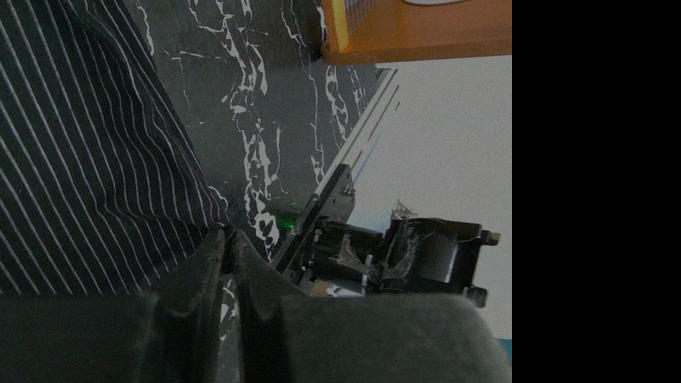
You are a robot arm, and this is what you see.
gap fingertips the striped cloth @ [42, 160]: 8.2 cm
